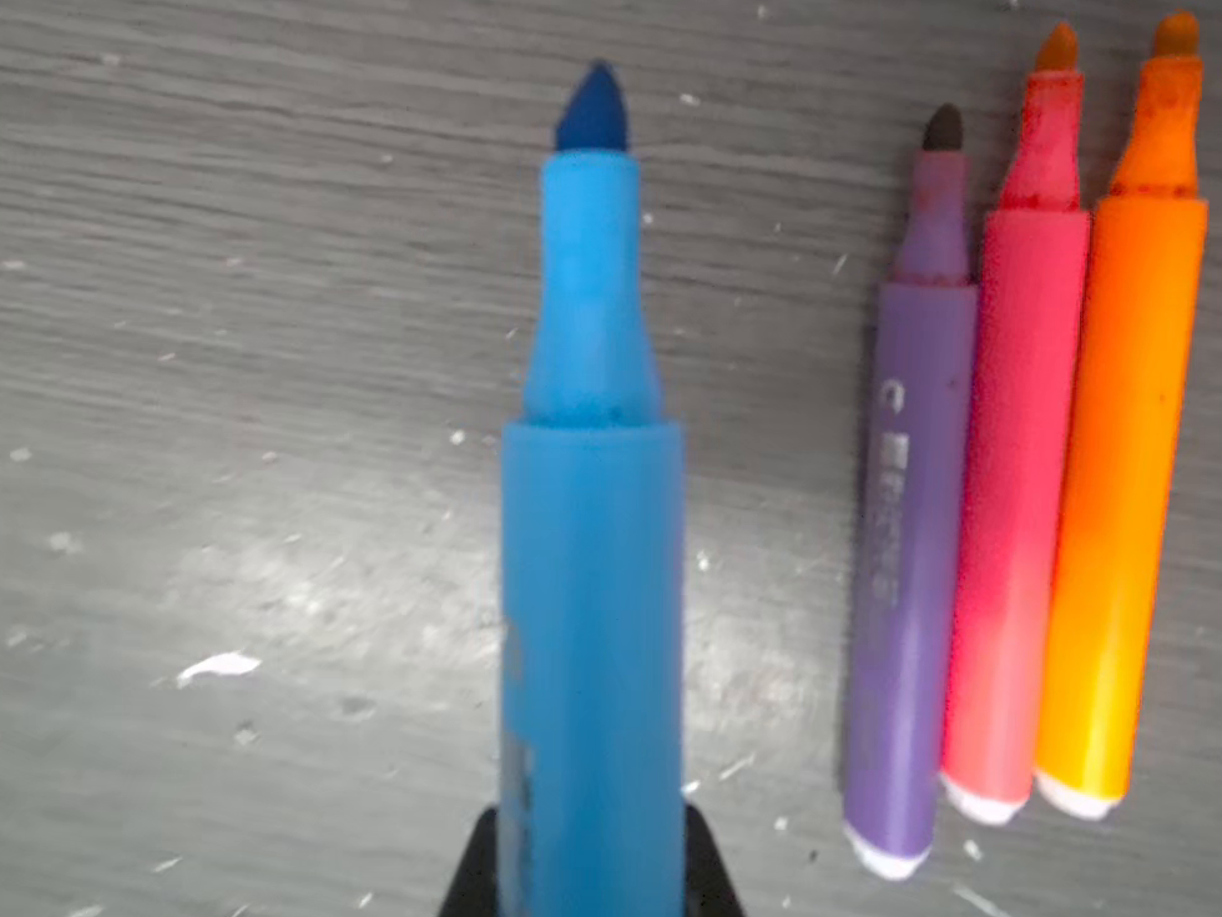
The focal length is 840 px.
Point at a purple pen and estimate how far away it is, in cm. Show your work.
Pixel: (919, 404)
Opposite edges: (882, 876), (942, 107)
Span in the image = sqrt((942 - 882)**2 + (876 - 107)**2) = 771 px
True span ~ 12.3 cm
Distance from the camera = focal length * true span / span in the image = 840 * 12.3 / 771 = 13.4 cm
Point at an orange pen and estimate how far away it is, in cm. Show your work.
Pixel: (1152, 212)
Opposite edges: (1071, 813), (1177, 14)
Span in the image = sqrt((1177 - 1071)**2 + (813 - 14)**2) = 806 px
True span ~ 12.1 cm
Distance from the camera = focal length * true span / span in the image = 840 * 12.1 / 806 = 12.6 cm
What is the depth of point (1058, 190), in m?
0.13
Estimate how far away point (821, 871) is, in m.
0.16
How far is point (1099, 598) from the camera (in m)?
0.13
